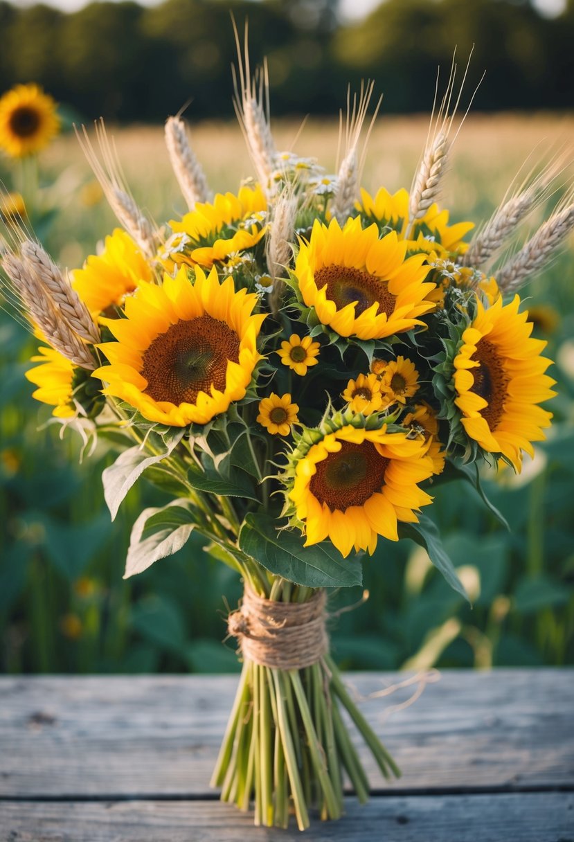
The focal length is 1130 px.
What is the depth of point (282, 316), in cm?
68.9
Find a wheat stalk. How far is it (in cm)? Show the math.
Location: (436, 147)
Endpoints: (409, 237), (473, 48)
Size in pixels = sqrt((473 - 409)^2 + (237 - 48)^2) = 200 px
Physical size: about 12.5 cm
Distance = focal length * physical size / size in pixels = 1130 * 12.5 / 200 = 70.6 cm
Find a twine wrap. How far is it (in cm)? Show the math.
Location: (280, 631)
Endpoints: (227, 624), (327, 636)
Size in pixels = sqrt((327 - 227)^2 + (636 - 624)^2) = 101 px
Physical size: about 7.1 cm
Distance = focal length * physical size / size in pixels = 1130 * 7.1 / 101 = 79.4 cm
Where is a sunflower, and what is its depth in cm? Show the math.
Location: (503, 381)
Endpoints: (496, 300), (518, 471)
Size in pixels = sqrt((518 - 496)^2 + (471 - 300)^2) = 172 px
Physical size: about 10.4 cm
Distance = focal length * physical size / size in pixels = 1130 * 10.4 / 172 = 68.3 cm
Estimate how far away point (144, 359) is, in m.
0.676
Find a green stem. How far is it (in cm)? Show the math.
Location: (314, 745)
Endpoints: (292, 669), (336, 818)
Size in pixels = sqrt((336 - 292)^2 + (818 - 669)^2) = 155 px
Physical size: about 11.0 cm
Distance = focal length * physical size / size in pixels = 1130 * 11.0 / 155 = 80.2 cm
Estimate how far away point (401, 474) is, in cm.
66.3
